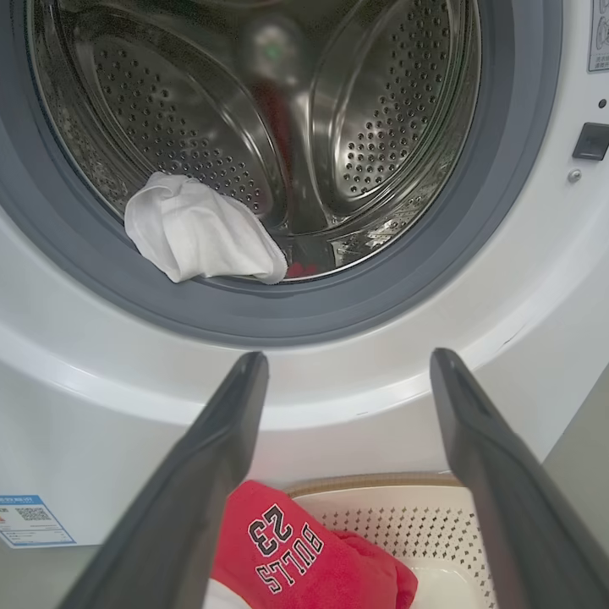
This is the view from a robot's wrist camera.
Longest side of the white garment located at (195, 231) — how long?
13.7 cm
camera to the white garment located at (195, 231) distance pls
33.4 cm
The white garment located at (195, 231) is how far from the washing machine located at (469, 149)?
21.9 cm
